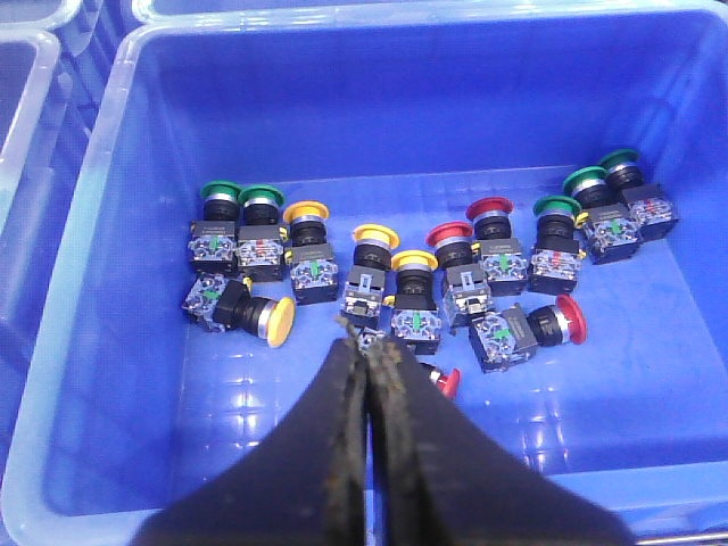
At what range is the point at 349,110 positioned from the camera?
443mm

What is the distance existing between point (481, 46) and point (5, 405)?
36.7cm

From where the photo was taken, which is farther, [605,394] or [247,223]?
[247,223]

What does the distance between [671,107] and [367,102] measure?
0.242 metres

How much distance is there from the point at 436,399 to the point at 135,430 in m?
0.283

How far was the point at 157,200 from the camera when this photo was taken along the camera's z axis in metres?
0.382

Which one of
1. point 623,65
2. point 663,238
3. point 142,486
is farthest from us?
point 663,238

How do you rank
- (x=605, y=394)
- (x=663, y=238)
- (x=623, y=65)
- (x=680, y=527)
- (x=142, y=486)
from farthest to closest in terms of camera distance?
1. (x=663, y=238)
2. (x=623, y=65)
3. (x=605, y=394)
4. (x=142, y=486)
5. (x=680, y=527)

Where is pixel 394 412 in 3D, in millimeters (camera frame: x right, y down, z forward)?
(4, 25, 84)

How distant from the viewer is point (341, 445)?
74mm

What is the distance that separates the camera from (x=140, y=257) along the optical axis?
345 millimetres

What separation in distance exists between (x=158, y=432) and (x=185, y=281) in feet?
0.382

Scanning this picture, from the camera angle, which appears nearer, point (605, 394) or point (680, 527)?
point (680, 527)

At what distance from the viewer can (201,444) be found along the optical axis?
381 millimetres

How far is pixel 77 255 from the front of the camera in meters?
0.279

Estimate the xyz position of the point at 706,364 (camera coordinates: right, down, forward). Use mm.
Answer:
(250, 86, 412)

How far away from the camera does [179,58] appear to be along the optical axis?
1.280 feet

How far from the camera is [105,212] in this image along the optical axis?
303 mm

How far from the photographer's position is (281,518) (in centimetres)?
5.5

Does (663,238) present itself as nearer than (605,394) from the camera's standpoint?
No

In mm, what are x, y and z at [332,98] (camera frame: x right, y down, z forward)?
(-25, -115, 431)

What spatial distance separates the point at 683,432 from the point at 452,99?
0.953 ft

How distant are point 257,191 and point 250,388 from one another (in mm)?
159
